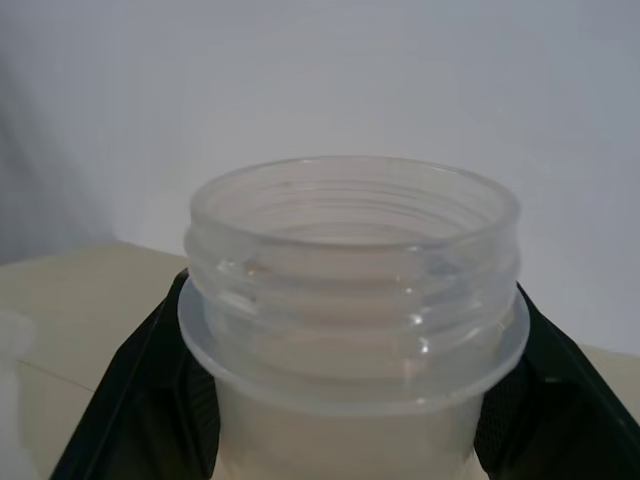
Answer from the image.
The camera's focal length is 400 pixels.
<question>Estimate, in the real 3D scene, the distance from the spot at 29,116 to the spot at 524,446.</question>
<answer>99.7 centimetres</answer>
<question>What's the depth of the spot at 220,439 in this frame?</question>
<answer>7.1 centimetres</answer>
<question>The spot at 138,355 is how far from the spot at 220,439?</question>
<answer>2.3 centimetres</answer>
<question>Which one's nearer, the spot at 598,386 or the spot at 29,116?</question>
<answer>the spot at 598,386</answer>
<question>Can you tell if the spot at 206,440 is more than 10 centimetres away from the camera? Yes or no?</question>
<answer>no</answer>
